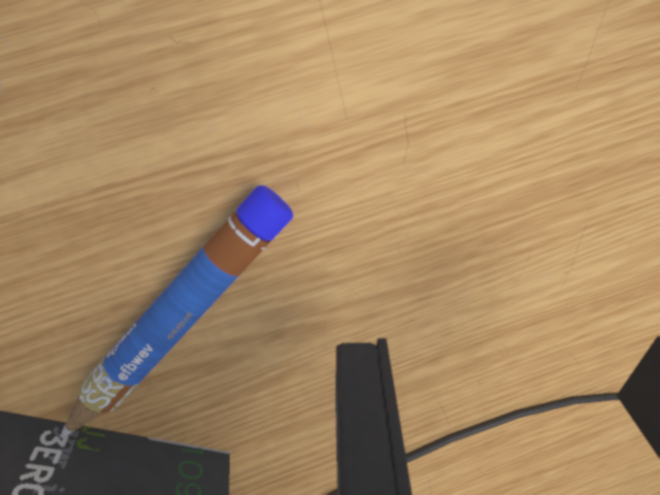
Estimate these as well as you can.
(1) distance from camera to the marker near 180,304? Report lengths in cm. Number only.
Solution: 11.5
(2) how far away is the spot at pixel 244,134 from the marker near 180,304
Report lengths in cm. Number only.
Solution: 5.3
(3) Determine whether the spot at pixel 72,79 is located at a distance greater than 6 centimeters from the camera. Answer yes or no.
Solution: Yes.
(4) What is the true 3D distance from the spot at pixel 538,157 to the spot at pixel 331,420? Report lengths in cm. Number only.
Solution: 13.2
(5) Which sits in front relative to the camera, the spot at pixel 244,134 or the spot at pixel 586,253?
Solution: spot at pixel 244,134
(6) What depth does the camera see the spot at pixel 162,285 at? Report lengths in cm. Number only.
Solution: 12.6
